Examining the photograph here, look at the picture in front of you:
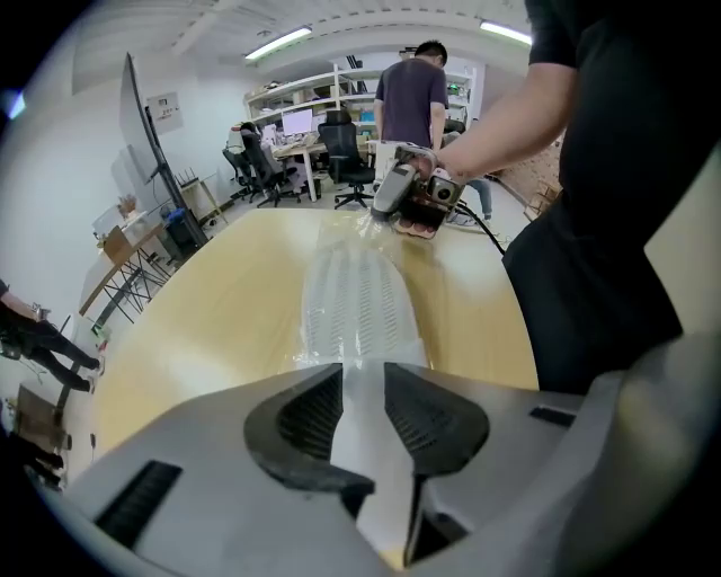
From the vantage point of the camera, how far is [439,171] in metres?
0.22

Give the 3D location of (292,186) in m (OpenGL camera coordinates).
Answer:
(-1.223, 1.677, -2.610)

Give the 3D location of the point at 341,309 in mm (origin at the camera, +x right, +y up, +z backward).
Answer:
(-18, -23, -144)

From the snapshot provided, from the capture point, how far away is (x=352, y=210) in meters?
2.15

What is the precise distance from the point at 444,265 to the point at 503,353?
0.15 m

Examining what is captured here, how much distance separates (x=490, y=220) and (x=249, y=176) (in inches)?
135.97

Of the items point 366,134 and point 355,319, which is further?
point 366,134

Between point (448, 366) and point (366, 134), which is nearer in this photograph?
point (448, 366)

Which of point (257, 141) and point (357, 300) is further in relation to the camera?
point (257, 141)

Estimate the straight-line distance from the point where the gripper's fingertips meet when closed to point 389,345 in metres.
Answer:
0.02

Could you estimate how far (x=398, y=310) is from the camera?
0.14 metres

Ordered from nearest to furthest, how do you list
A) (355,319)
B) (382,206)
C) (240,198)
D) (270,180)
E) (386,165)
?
(355,319), (382,206), (386,165), (270,180), (240,198)

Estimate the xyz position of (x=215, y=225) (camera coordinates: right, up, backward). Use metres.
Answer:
(-2.333, 0.904, -2.136)

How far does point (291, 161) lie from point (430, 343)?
9.910 ft

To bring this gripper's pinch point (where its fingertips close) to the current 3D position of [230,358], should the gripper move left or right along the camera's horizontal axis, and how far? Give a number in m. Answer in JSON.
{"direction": "left", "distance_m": 0.156}

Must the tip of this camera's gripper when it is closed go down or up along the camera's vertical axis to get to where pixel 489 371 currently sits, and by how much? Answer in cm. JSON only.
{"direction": "down", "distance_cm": 3.9}

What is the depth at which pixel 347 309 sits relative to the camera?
14.4 cm

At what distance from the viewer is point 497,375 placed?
13.8 cm

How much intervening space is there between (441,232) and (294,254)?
10.87 inches

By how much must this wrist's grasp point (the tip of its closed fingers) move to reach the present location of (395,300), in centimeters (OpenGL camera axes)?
(2.2, 3.8, -4.0)

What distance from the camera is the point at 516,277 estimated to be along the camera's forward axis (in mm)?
219

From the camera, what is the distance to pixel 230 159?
201.2 centimetres

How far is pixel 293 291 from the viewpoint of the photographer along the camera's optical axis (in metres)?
0.22

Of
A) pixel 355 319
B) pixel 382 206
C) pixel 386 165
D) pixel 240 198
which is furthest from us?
pixel 240 198

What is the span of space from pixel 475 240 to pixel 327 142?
220.2 centimetres

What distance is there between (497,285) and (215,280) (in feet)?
1.49

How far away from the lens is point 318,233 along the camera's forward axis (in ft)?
1.03
